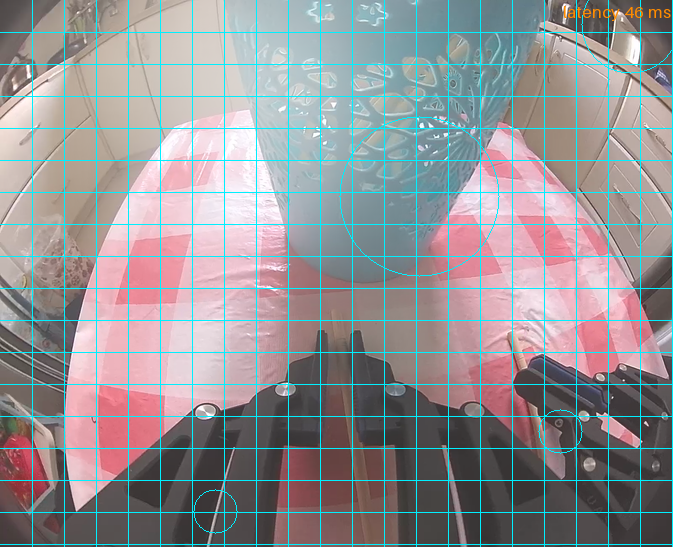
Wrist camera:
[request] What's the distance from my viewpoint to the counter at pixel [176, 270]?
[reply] 150 millimetres
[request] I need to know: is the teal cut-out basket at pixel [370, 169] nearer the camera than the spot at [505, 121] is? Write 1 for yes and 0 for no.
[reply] 1
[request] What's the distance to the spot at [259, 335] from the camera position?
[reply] 131 millimetres
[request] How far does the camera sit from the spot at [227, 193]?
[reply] 190 millimetres
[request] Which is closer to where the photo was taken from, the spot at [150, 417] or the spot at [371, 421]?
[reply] the spot at [371, 421]
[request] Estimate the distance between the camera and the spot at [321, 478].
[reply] 91 millimetres
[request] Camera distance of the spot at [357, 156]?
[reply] 77 millimetres
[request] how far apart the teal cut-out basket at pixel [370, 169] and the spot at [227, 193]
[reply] 150 millimetres
